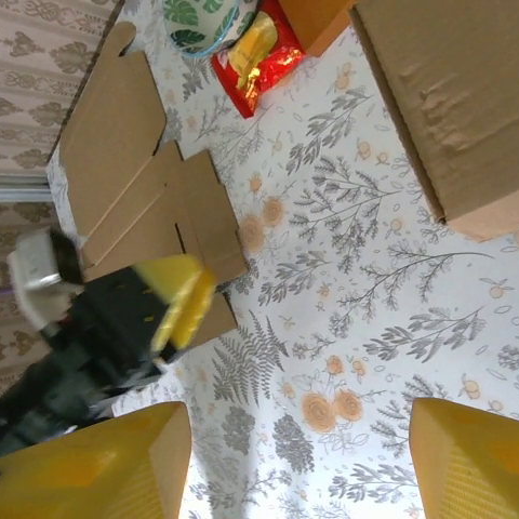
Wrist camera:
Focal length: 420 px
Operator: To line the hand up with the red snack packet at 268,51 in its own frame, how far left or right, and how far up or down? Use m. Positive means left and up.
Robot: +0.022, +0.081
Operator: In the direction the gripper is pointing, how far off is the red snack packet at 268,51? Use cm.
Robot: 35.2
